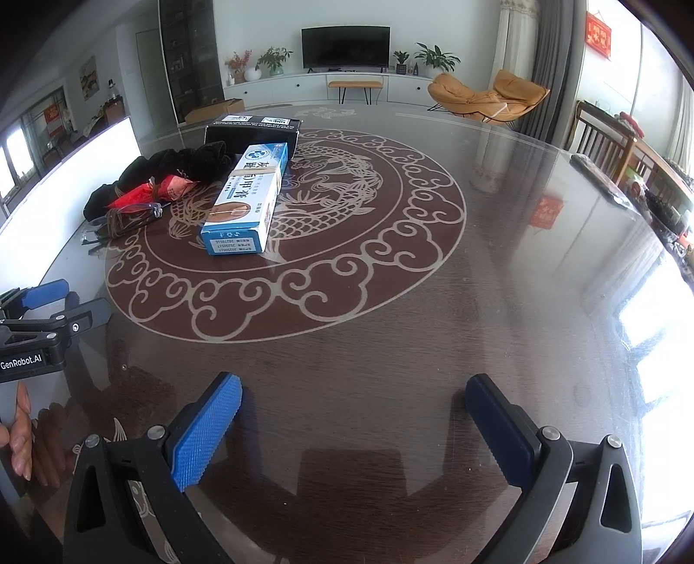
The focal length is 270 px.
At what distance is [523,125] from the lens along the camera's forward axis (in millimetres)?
1697

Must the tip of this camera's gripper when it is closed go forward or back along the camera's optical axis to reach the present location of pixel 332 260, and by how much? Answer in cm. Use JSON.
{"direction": "forward", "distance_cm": 3.5}

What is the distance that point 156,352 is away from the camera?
4.86 inches

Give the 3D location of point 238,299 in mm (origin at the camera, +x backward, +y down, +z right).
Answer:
(-147, 1, -66)

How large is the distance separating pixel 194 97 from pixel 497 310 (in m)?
3.741

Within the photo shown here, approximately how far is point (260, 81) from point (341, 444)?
317.9cm

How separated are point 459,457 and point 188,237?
0.233 m

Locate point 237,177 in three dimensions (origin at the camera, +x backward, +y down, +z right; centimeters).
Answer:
(-18.8, -9.8, -9.3)

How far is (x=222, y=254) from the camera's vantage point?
16.6 cm

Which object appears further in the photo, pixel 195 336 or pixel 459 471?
pixel 195 336

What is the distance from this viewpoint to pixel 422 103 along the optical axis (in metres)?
2.063

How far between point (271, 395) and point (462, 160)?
0.313m

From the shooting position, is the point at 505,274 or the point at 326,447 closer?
the point at 326,447

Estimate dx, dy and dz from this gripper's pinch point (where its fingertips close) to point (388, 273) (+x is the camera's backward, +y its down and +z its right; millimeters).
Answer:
(-29, -51, 21)

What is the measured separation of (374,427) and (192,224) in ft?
0.686

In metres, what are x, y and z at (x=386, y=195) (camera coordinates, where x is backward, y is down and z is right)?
(-0.212, -0.086, 0.030)

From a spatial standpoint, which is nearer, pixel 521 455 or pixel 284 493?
pixel 521 455

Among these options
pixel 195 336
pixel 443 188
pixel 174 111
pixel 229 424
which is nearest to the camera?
pixel 229 424

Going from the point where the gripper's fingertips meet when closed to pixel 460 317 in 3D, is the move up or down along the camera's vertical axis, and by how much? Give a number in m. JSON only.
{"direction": "up", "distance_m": 0.025}

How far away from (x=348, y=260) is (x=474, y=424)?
11.7 centimetres

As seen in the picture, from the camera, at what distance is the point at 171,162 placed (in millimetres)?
207

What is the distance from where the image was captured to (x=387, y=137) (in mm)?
307

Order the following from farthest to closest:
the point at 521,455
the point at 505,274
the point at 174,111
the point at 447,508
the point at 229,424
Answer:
1. the point at 174,111
2. the point at 505,274
3. the point at 229,424
4. the point at 447,508
5. the point at 521,455

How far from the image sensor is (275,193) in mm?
198

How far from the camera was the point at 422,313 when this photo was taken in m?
0.141

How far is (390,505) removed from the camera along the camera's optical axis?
0.084 m

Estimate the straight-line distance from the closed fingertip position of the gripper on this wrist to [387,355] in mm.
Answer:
19
